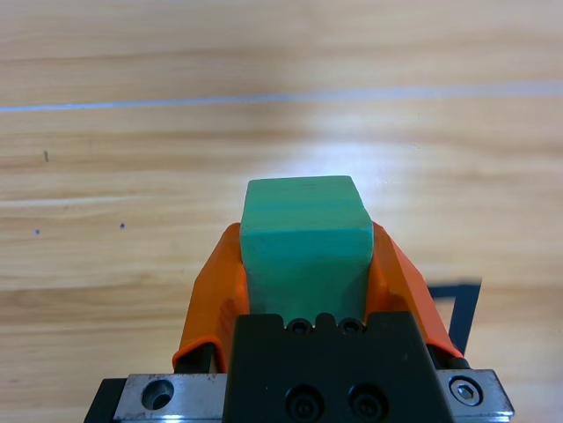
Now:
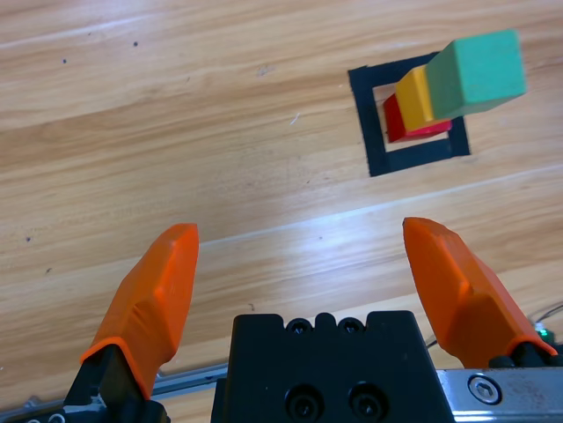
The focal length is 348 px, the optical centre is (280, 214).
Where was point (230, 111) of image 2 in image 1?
hidden
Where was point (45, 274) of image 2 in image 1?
[34, 407]
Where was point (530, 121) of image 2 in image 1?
[532, 351]
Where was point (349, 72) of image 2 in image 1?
hidden
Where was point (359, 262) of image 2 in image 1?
out of view
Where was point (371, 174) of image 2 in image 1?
hidden
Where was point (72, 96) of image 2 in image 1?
[50, 269]
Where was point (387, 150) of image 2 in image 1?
hidden
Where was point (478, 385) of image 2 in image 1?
on the gripper
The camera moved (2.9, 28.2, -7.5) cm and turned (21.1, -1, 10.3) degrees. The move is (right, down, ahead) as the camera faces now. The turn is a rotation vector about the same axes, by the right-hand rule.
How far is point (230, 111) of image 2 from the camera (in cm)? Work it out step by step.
Match in image 1: hidden, so can't triangulate
Depth ≈ 32.2 cm
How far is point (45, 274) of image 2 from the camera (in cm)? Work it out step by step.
Match in image 1: (34, 407)
Lens distortion: small
Corrected for the turn = (34, 407) rotated by (-21.1, 1, -10.3) degrees = (15, 691)
Disparity in y = 691 - 274 = 417 px
Pixels from centre = 691 - 214 = 477 px
Depth = (focal length * move down - pixels from centre * move ahead) / disparity = (348 * 28.2 - 477 * (-7.5)) / 417 = (9813.6 - (-3577.5)) / 417 = 13391.1 / 417 = 32.1 cm
